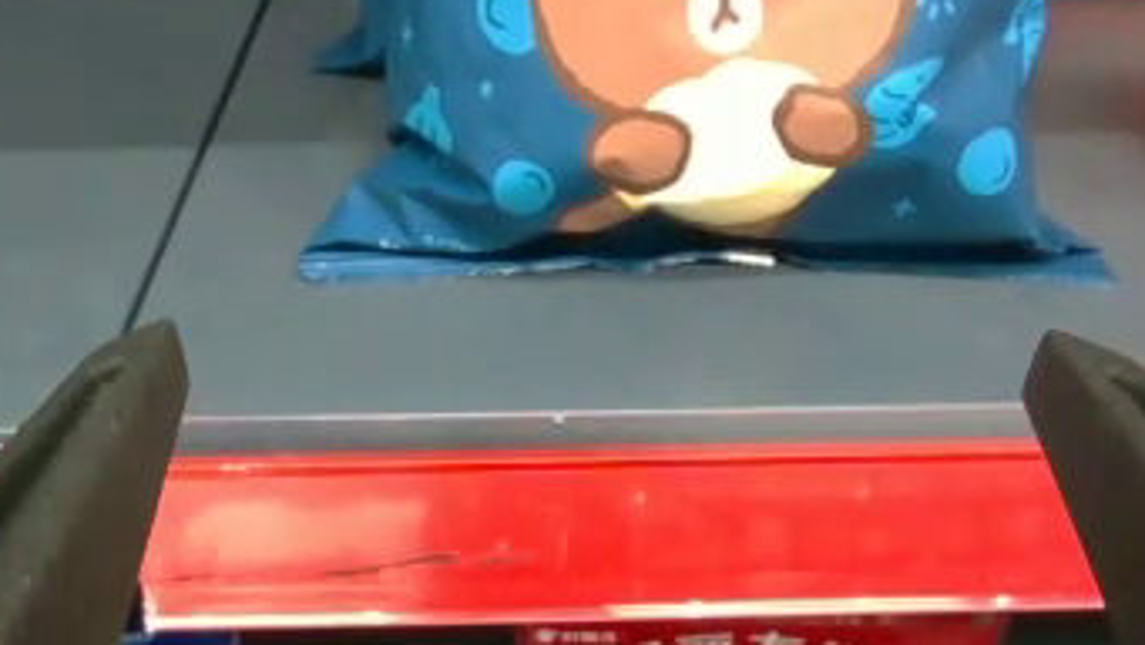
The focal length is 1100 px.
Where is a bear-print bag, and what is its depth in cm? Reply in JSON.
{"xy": [716, 5], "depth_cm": 24.9}
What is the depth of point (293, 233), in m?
0.314
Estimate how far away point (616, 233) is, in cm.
29.2
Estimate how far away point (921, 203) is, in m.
0.272
